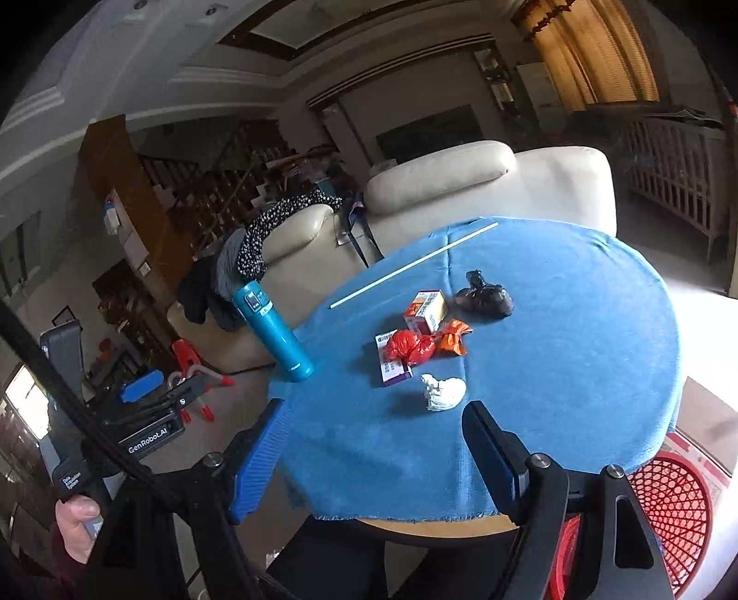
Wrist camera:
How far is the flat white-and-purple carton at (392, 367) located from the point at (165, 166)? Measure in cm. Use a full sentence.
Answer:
A straight line from the flat white-and-purple carton at (392, 367) to the point at (165, 166) would be 561.8 centimeters long.
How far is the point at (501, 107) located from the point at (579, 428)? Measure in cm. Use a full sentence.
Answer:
A straight line from the point at (501, 107) to the point at (579, 428) would be 495.8 centimeters long.
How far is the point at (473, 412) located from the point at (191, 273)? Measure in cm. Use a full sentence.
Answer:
A straight line from the point at (473, 412) to the point at (191, 273) would be 165.7 centimeters long.
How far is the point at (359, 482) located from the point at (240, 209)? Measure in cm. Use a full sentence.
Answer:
A straight line from the point at (359, 482) to the point at (240, 209) would be 355.9 centimeters long.
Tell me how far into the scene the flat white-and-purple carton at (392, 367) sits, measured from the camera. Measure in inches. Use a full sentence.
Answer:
The distance from the camera to the flat white-and-purple carton at (392, 367) is 18.0 inches.
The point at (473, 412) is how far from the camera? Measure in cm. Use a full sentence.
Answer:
The z-distance from the camera to the point at (473, 412) is 10.1 centimeters.
